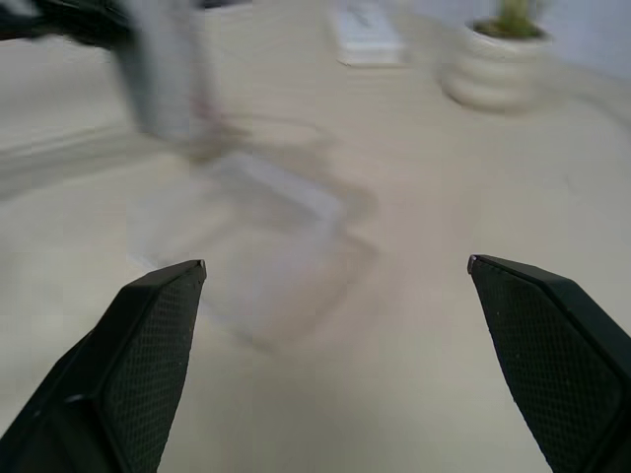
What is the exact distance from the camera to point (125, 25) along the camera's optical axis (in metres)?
0.227

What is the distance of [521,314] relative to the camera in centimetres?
8.0

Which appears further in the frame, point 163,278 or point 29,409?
point 163,278

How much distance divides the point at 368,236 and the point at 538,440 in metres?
0.229

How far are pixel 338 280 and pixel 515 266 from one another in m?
0.181

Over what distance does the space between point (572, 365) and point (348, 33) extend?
61.8cm

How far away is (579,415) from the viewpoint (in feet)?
0.205

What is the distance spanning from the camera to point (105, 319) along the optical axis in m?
0.067

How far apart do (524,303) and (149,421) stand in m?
0.074

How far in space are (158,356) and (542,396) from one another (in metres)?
0.071

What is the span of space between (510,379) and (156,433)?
7.2cm

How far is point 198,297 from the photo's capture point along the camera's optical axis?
0.322ft

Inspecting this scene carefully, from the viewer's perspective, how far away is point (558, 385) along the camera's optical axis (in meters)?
0.067

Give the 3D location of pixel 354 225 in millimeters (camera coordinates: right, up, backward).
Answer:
(35, 6, -307)

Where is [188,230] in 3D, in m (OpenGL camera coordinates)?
(-0.091, 0.002, -0.294)

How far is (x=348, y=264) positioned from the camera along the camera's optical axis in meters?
0.276

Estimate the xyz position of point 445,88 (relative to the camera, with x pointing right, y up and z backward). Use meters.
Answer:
(0.178, 0.189, -0.512)

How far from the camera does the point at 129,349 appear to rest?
2.43 inches

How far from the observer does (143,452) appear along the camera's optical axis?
0.213 feet

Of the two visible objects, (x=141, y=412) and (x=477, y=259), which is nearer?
(x=141, y=412)

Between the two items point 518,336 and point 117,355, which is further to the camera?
point 518,336
